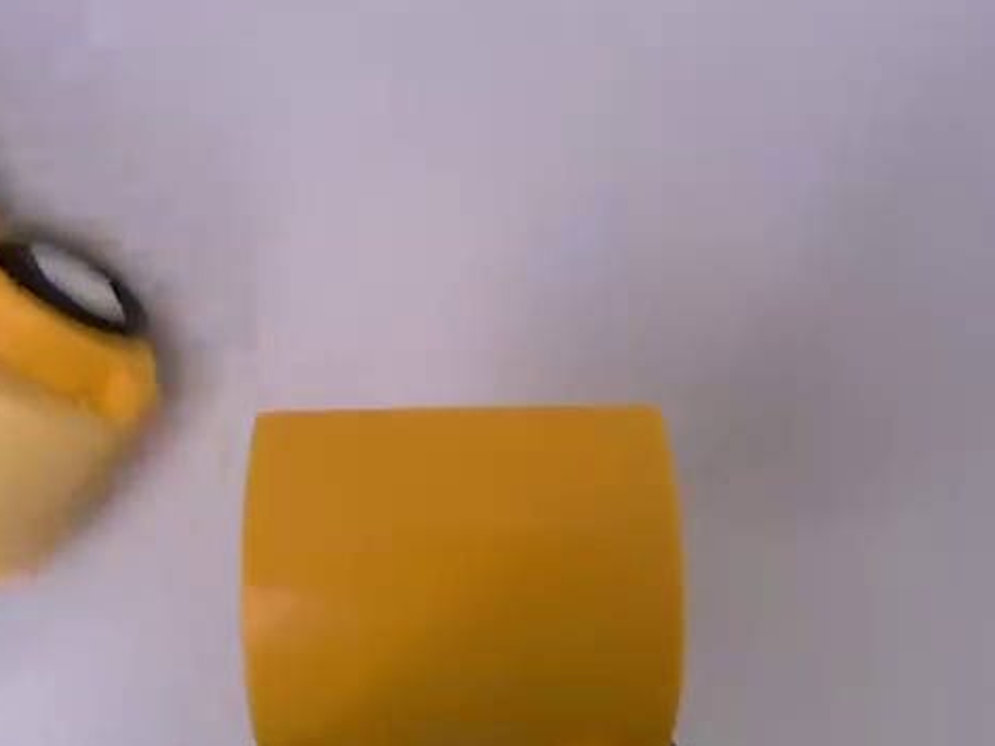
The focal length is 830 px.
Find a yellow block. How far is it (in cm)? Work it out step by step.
Pixel: (466, 572)
Edge pixels: (248, 678), (682, 672)
Apparent span = √((682 − 248)² + (678 − 672)²) = 434 px
Physical span ≈ 3.4 cm
Distance = focal length × physical span ÷ apparent span = 830 × 3.4 ÷ 434 = 6.5 cm
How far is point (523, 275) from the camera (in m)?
0.143
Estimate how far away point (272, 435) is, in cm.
7.2
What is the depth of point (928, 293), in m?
0.134
